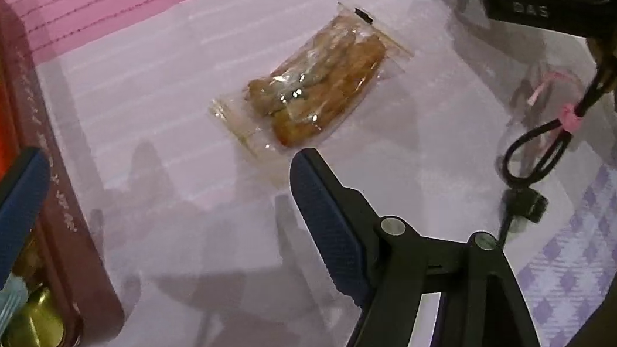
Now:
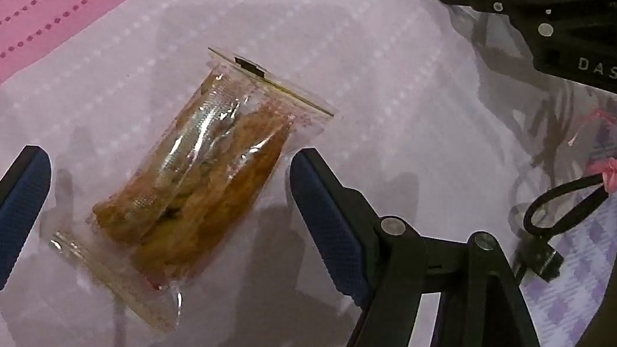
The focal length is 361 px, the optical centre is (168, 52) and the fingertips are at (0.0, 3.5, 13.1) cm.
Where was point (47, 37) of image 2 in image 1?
out of view
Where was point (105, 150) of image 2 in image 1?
[258, 54]
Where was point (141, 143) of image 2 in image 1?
[285, 52]
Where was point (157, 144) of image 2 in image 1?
[299, 51]
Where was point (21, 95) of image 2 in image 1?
[196, 11]
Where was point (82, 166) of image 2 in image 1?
[238, 62]
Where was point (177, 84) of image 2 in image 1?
[314, 20]
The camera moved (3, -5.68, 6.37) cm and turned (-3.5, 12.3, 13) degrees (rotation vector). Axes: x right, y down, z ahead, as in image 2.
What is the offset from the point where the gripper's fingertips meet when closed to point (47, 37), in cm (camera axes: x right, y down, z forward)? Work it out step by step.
In image 1: out of view, so can't triangulate
Depth by eye ≈ 16.9 cm
Right of the camera ≈ -5.9 cm
Down from the camera ≈ -0.7 cm
From the fingertips = (right, down, depth) - fingertips = (-5.9, -0.7, 16.9) - (0.0, 3.5, 13.1) = (-5.9, -4.2, 3.8) cm
Between the fingers? no
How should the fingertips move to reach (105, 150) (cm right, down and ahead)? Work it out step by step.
In image 1: (258, 54)
Lens distortion: small
Without the rotation = (258, 54) rotated by (3.5, -12.3, -13) degrees = (175, 21)
Shift in y = 21 - 150 = -129 px
Pixels from centre = 21 - 52 = -31 px
Depth = (focal length * move down - pixels from centre * move ahead) / shift = (361 * (-5.68) - (-31) * 6.37) / (-129) = (-2050.48 - (-197.47)) / (-129) = -1853.01 / (-129) = 14.4 cm
Right of the camera ≈ -2.6 cm
Down from the camera ≈ 4.0 cm
From the fingertips = (right, down, depth) - fingertips = (-2.6, 4.0, 14.4) - (0.0, 3.5, 13.1) = (-2.6, 0.5, 1.3) cm
Between the fingers? maybe
